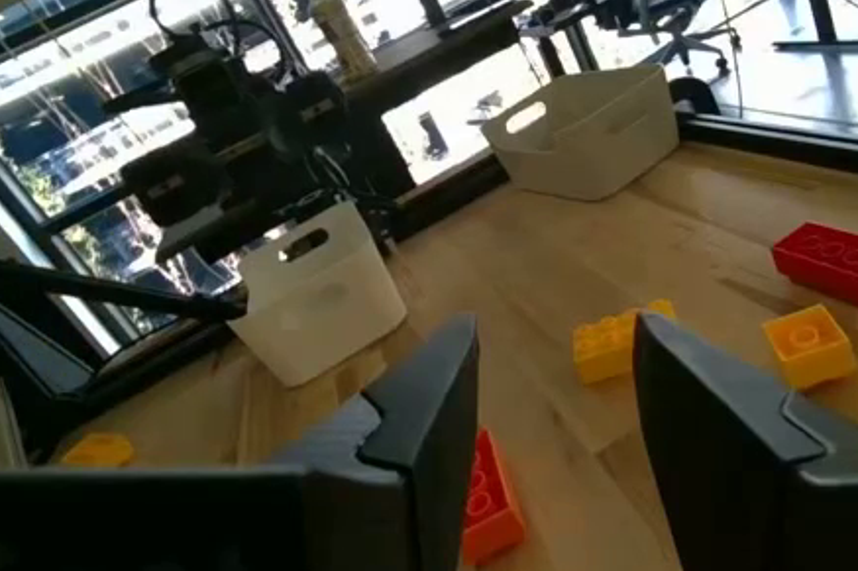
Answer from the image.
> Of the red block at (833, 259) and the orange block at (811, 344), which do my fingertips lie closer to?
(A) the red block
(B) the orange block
(B) the orange block
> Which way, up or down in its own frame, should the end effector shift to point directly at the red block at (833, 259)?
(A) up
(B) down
(B) down
